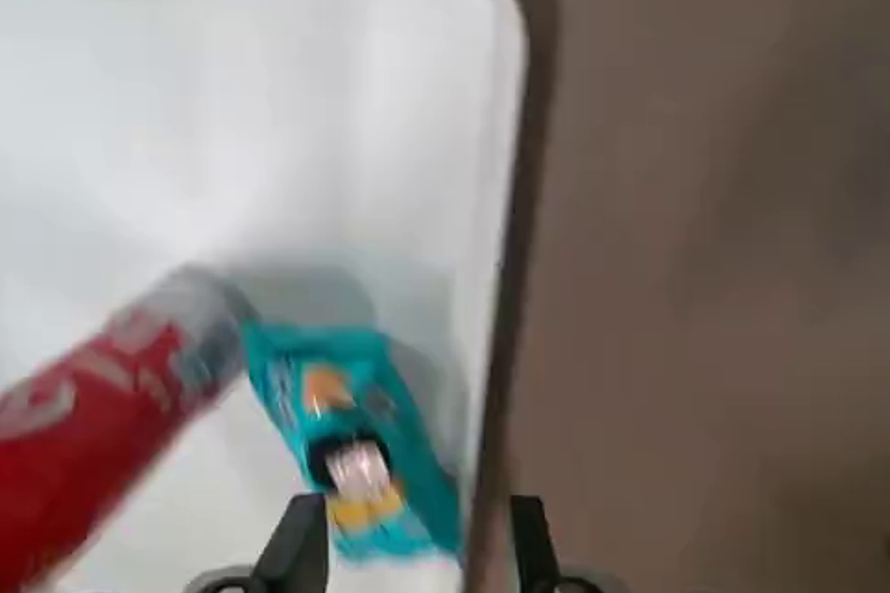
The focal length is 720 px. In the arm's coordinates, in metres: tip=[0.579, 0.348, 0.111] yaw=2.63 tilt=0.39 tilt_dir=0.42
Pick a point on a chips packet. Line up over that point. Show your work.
Chips packet: at (349, 442)
Where the gripper would land: (508, 308)
Gap right in the image ≈ -0.047 m
Gap up in the image ≈ -0.039 m
Image right, in the arm's axes = (cos(yaw), sin(yaw)) = (cos(2.63), sin(2.63)) = (-0.872, 0.490)
Image up, in the arm's axes = (-sin(yaw), cos(yaw)) = (-0.490, -0.872)
Move = gap right × image right + gap up × image up = -0.047 × (-0.872, 0.490) + (-0.039) × (-0.490, -0.872) = (0.060, 0.011) m
Target = tip + move = (0.579, 0.348) + (0.060, 0.011) = (0.639, 0.359) m
Distance to move = √(0.060² + 0.011²) = 0.061 m
Lined up before moving (within 0.02 m)? 0.061 ≥ 0.02, so no
